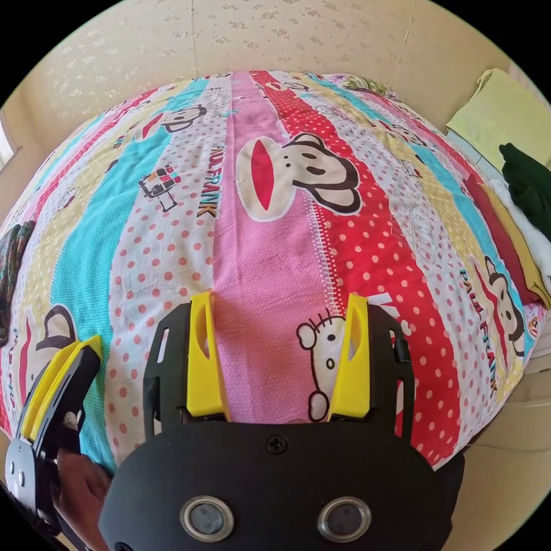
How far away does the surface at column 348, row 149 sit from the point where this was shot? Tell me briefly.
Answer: 27.3 cm or so.
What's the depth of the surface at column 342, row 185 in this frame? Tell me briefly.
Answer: Its depth is about 21.7 cm.
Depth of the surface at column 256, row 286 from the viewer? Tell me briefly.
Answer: About 15.5 cm.
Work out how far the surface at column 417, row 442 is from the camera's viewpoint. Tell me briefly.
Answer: Approximately 8.6 cm.
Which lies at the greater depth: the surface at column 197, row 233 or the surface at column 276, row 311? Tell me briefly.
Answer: I'd go with the surface at column 197, row 233.
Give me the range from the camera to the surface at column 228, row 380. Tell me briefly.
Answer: The depth is 11.9 cm.
